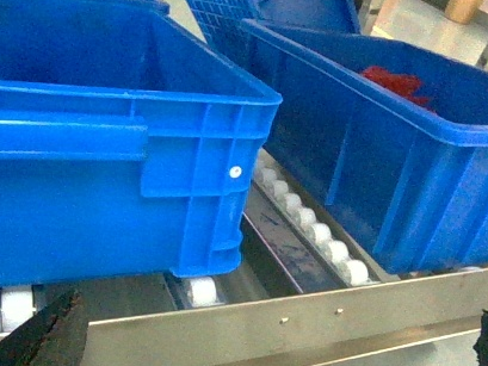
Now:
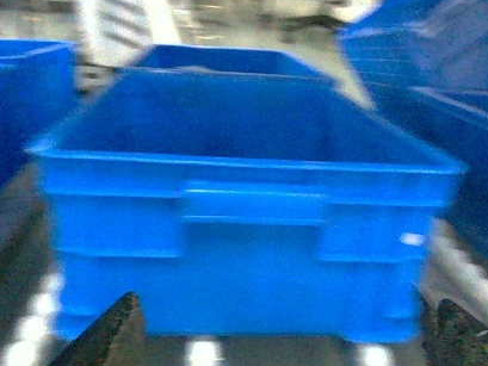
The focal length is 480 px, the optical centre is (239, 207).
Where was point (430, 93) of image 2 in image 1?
[257, 25]
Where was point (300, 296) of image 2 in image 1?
[125, 235]
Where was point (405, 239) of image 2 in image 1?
[232, 172]
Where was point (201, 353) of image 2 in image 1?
[15, 305]
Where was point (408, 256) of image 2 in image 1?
[237, 189]
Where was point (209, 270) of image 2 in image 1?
[17, 213]
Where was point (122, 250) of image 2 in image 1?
out of view
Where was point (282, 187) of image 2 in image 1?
[97, 118]
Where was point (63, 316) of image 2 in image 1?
out of view
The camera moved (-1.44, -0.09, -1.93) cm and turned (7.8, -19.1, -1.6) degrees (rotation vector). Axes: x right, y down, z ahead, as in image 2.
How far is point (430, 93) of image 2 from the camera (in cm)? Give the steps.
Match in image 1: (257, 25)
Lens distortion: small
Corrected for the turn = (257, 25) rotated by (-7.8, 19.1, 1.6) degrees = (426, 90)
Parallax in x = 426 - 430 = -4 px, too small to triangulate
Depth by eye ≈ 75.0 cm
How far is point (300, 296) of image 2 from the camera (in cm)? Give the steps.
Match in image 1: (125, 235)
Lens distortion: small
Corrected for the turn = (125, 235) rotated by (-7.8, 19.1, 1.6) degrees = (285, 300)
Parallax in x = 285 - 300 = -15 px
Pixels from centre = 285 - 239 = 46 px
Depth = (focal length * move right - pixels from centre * move ahead) / parallax = (480 * (-1.44) - 46 * (-1.93)) / (-15) = (-691.2 - (-88.78)) / (-15) = -602.42 / (-15) = 40.2 cm
